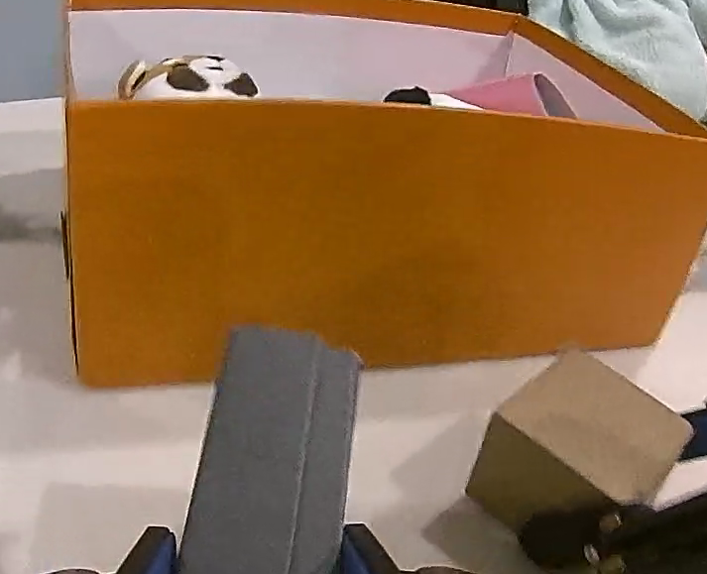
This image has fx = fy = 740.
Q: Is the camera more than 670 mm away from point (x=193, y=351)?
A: No.
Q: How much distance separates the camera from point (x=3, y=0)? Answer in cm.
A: 157.5 cm.
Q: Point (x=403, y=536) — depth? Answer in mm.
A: 243 mm.
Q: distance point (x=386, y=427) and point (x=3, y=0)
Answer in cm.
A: 172.5 cm.
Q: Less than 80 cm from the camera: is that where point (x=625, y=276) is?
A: Yes.
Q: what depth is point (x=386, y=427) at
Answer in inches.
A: 11.3 in.
